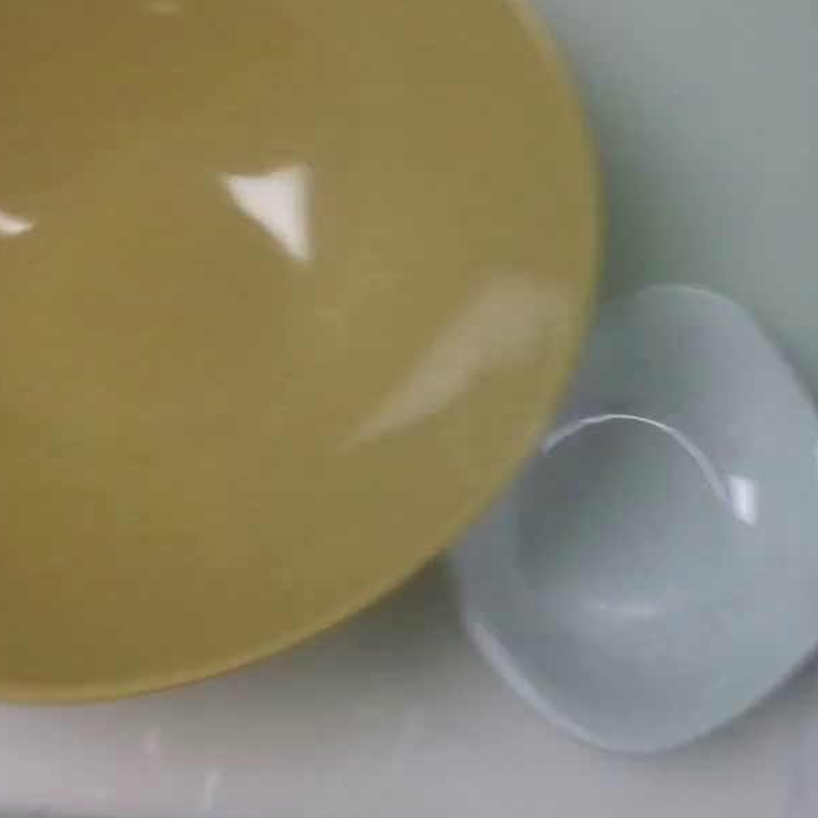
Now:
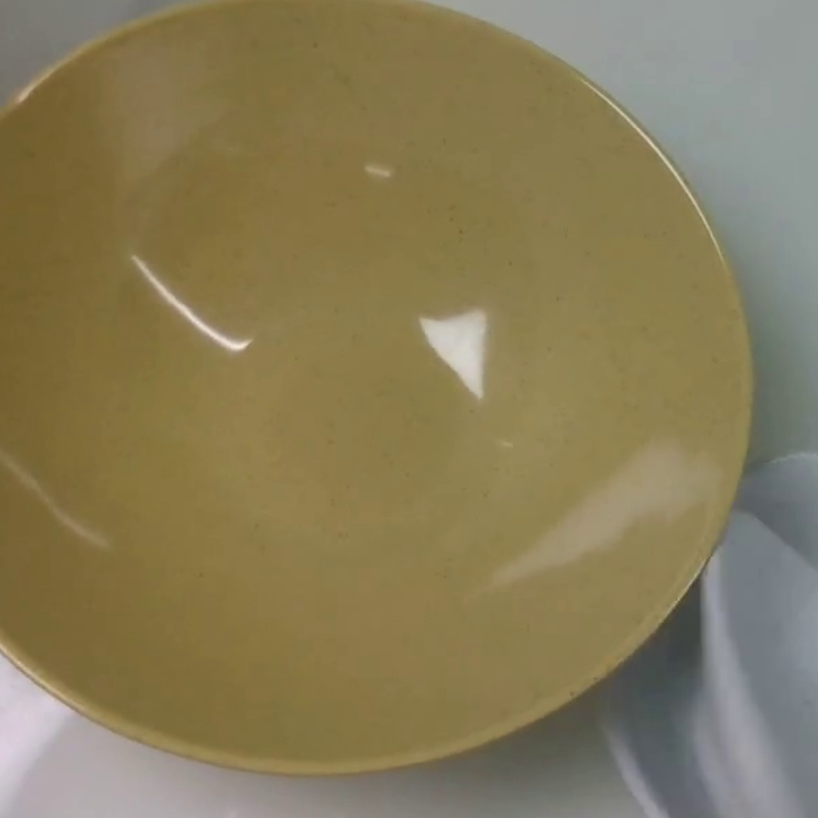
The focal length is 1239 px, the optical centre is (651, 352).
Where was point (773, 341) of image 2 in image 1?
[634, 178]
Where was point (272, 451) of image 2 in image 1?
[75, 345]
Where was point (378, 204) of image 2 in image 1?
[161, 56]
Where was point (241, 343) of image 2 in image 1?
[19, 223]
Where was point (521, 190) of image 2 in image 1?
[322, 27]
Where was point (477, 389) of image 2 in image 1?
[300, 250]
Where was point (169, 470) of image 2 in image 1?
out of view
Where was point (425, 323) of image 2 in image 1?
[235, 181]
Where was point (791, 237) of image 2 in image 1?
[646, 61]
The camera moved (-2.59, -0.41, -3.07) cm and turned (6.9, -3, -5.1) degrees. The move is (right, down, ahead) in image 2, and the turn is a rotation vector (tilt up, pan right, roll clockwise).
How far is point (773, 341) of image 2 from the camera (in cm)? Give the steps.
Same point in image 1: (634, 178)
Lens distortion: small
Without the rotation = (634, 178) rotated by (-6.9, 3, 5.1) degrees = (708, 330)
Parallax in x = 708 - 773 = -65 px
Pixels from centre = 708 - 651 = 57 px
Depth = (focal length * move right - pixels from centre * move ahead) / parallax = (1239 * (-2.59) - 57 * (-3.07)) / (-65) = (-3209.01 - (-174.99)) / (-65) = -3034.02 / (-65) = 46.7 cm
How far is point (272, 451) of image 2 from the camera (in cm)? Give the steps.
Same point in image 1: (75, 345)
Lens distortion: small
Without the rotation = (75, 345) rotated by (-6.9, 3, 5.1) degrees = (146, 446)
Parallax in x = 146 - 272 = -126 px
Pixels from centre = 146 - 651 = -505 px
Depth = (focal length * move right - pixels from centre * move ahead) / parallax = (1239 * (-2.59) - (-505) * (-3.07)) / (-126) = (-3209.01 - 1550.35) / (-126) = -4759.36 / (-126) = 37.8 cm
